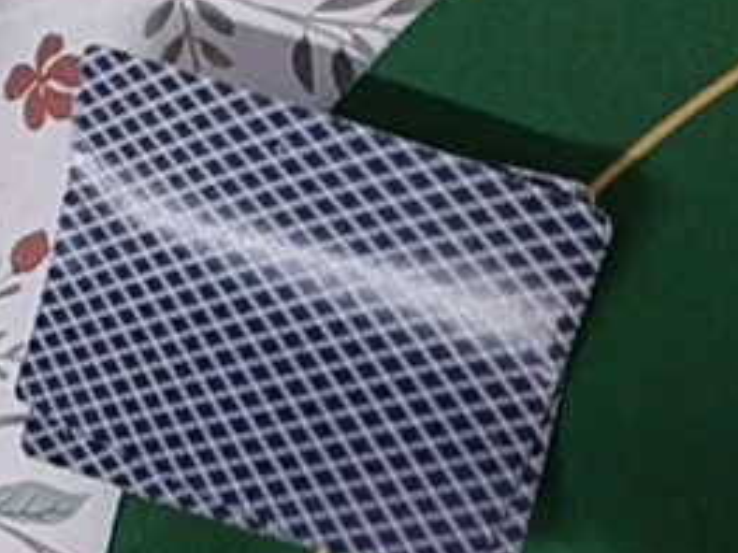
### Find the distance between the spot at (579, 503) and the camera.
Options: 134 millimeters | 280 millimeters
134 millimeters

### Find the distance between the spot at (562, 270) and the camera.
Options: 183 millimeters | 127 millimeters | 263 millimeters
127 millimeters

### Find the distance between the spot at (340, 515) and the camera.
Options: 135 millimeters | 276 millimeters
135 millimeters

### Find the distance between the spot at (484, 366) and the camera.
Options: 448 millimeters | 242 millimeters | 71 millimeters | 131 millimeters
131 millimeters

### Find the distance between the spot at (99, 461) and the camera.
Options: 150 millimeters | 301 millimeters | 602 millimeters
150 millimeters

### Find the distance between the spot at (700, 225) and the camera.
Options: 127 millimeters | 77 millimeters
127 millimeters

